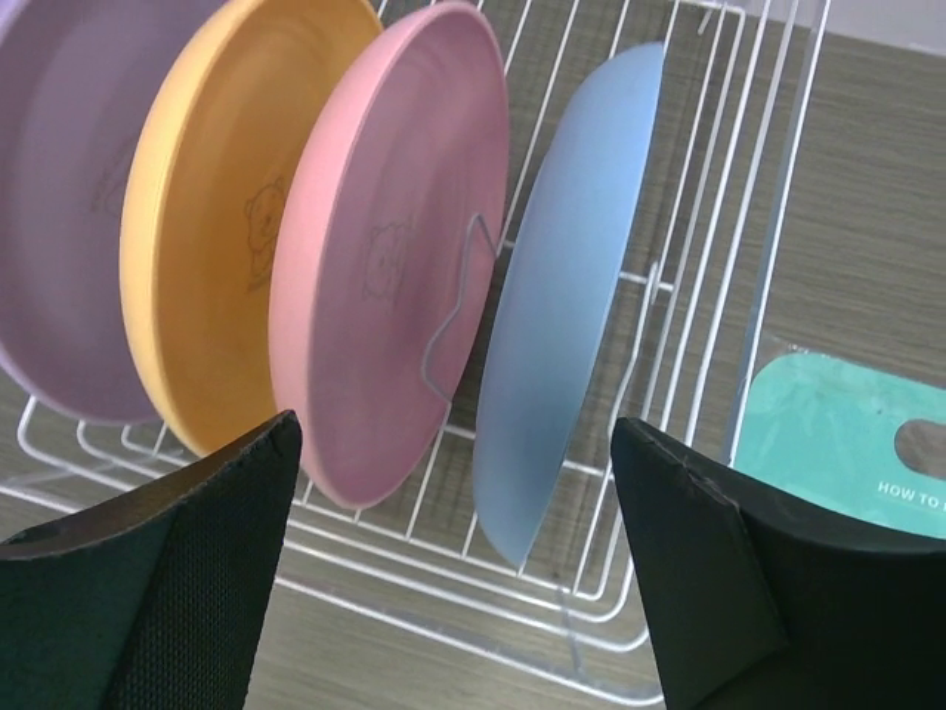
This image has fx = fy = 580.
- Please find the distance between the lilac plate near x=83, y=62 and the gripper's fingertips.
- About 195 mm straight-line.
- Is the target, the yellow plate near x=204, y=336, left or right of where the fingers are?
- Left, judging by the image.
- Euclidean distance, fingertips → the dish rack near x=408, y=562?
- Approximately 198 mm.
- What's the along-axis gap between the gripper tips and the yellow plate near x=204, y=336?
- 54 mm in the pointing direction.
